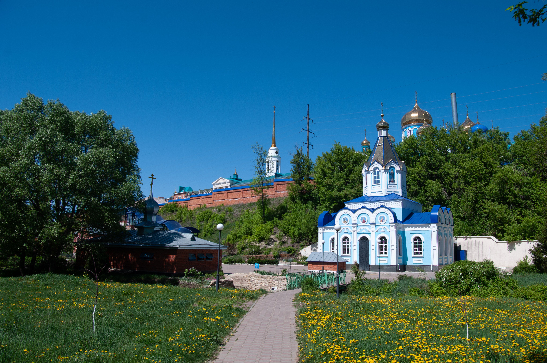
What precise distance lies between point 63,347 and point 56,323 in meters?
2.03

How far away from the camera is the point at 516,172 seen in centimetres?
3219

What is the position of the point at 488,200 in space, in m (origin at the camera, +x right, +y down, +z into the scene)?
(19.46, 1.74, 32.78)

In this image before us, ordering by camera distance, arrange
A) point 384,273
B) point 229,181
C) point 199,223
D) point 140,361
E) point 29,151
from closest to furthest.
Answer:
point 140,361 < point 29,151 < point 384,273 < point 199,223 < point 229,181

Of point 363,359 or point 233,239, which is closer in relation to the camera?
point 363,359

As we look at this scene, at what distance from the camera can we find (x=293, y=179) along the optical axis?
47.8 meters

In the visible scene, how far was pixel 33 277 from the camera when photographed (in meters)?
17.4

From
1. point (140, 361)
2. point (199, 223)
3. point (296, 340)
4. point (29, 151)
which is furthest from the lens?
point (199, 223)

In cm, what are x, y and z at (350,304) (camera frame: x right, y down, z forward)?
(245, 390, 1152)

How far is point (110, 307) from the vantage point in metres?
10.6

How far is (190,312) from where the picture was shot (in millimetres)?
9953

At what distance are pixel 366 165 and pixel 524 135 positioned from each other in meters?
18.6

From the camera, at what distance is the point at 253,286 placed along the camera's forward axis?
19.0 m

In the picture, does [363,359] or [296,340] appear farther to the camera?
[296,340]

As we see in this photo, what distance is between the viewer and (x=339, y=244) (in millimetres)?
30516

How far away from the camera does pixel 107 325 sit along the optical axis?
8070 mm

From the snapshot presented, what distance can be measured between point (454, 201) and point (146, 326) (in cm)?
3394

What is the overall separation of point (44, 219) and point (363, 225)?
71.7ft

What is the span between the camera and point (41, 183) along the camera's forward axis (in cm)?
1745

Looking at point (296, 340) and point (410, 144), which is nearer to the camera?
point (296, 340)

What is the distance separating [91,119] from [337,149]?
92.7ft

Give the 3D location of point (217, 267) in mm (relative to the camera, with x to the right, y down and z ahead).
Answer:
(-2712, 4188, 17594)

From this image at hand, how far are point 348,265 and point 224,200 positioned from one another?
30529 mm
